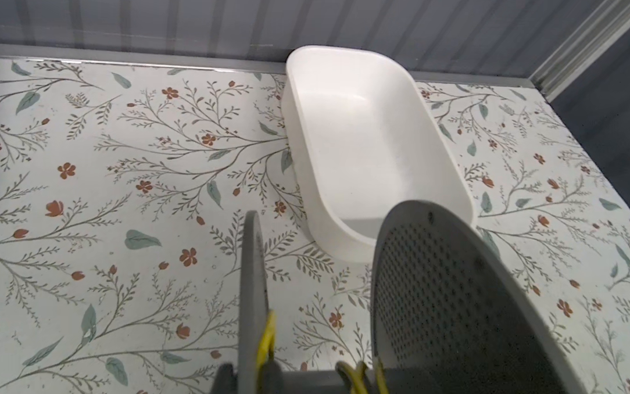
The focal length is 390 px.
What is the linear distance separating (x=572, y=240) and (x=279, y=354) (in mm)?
402

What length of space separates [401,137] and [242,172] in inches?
8.08

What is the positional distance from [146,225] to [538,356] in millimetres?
322

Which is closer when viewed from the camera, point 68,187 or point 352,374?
point 352,374

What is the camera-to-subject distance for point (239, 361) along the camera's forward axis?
8.5 cm

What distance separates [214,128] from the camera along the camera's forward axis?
42.9 cm

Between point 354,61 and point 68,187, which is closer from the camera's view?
point 68,187

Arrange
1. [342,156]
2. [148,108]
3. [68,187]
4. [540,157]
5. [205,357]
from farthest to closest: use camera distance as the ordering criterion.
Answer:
[540,157] > [342,156] > [148,108] > [68,187] > [205,357]

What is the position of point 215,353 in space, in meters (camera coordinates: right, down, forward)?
(-0.082, 0.117, 0.317)

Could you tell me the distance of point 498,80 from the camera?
0.716m

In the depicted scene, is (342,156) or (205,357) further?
(342,156)

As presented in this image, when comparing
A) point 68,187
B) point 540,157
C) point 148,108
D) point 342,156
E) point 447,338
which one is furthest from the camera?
point 540,157

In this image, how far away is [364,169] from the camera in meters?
0.476

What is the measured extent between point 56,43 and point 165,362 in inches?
15.19

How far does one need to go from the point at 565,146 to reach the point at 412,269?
2.011 ft

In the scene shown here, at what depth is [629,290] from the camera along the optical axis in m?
0.530

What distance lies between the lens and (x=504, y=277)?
0.334ft

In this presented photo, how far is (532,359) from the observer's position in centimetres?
9.2

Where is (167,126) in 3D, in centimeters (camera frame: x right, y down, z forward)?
(-16.3, -7.2, 40.6)

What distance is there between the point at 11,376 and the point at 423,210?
29.7 cm

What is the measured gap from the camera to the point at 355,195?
452 millimetres

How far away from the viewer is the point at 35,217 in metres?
0.308

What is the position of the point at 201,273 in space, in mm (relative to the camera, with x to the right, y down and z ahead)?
(-103, 63, 342)
